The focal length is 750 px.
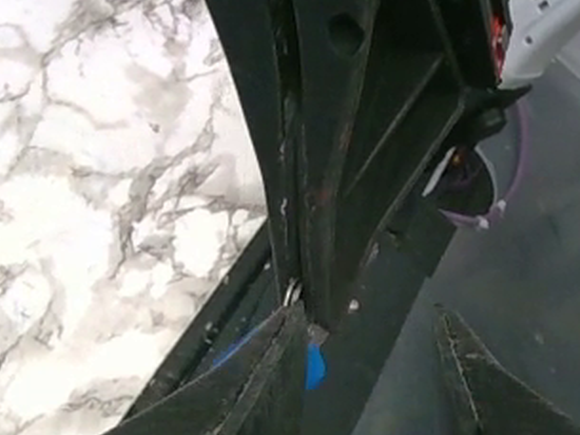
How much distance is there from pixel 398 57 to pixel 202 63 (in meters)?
0.456

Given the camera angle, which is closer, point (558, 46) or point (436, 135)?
point (436, 135)

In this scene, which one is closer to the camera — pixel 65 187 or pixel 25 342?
pixel 25 342

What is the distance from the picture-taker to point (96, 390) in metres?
0.492

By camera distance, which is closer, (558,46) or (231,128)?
(558,46)

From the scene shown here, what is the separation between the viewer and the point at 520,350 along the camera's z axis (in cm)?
64.7

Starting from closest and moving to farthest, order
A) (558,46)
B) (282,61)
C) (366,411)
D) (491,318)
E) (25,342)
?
(282,61) < (25,342) < (558,46) < (366,411) < (491,318)

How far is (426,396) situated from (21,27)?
41.4 centimetres

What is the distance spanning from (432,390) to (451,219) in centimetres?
16.5

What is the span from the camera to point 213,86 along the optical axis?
62.7 centimetres

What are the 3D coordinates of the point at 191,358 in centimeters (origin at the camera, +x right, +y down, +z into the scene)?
(-6.7, 9.7, 52.8)

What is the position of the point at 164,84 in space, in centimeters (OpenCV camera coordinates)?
(-9.7, -10.5, 60.9)

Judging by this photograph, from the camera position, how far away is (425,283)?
634 mm

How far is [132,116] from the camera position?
58.4cm

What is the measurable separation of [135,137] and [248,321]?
161 millimetres

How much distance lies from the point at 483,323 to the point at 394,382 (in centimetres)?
11.4

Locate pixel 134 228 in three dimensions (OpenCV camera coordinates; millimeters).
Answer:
(-108, 8, 548)

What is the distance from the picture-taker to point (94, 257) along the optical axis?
1.733ft

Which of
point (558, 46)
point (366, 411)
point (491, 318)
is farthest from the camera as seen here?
point (491, 318)

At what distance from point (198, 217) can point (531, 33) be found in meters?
0.279

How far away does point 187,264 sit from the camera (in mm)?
553

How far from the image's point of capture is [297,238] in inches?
7.45

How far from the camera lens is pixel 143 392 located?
0.504 meters
